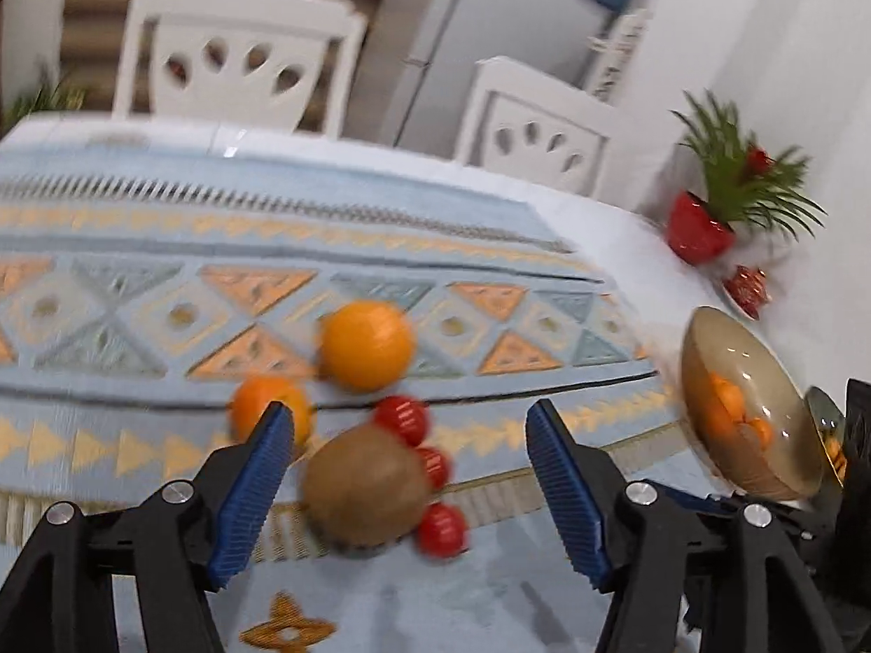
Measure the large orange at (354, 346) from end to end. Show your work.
Physical size ≈ 5.6 cm
Edge pixels: (321, 346), (414, 346)
Apparent size = 414 − 321 = 93 px
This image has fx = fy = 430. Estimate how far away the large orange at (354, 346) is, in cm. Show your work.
Depth = focal length × physical size / apparent size = 430 × 5.6 / 93 = 25.9 cm
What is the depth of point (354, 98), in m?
1.463
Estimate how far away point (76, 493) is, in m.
0.151
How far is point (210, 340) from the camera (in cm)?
25.0
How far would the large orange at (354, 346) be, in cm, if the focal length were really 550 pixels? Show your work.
Depth = focal length × physical size / apparent size = 550 × 5.6 / 93 = 33.1 cm
